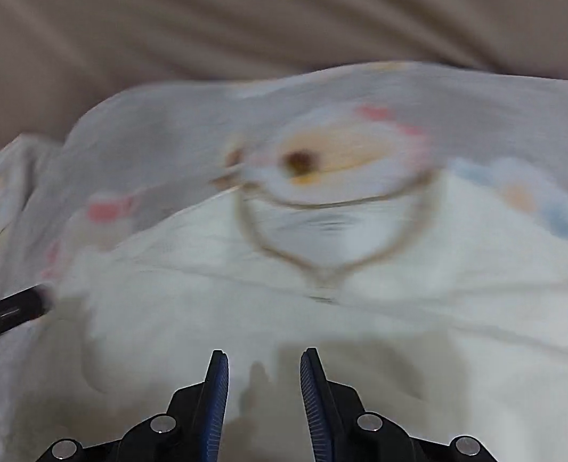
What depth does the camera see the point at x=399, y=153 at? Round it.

Roughly 29 centimeters

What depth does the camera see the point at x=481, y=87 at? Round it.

Roughly 32 centimeters

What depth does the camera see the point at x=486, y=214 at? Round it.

Roughly 24 centimeters

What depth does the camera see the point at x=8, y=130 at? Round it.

Roughly 54 centimeters

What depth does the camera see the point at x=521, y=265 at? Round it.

Roughly 21 centimeters

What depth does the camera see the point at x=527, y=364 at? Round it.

Roughly 16 centimeters

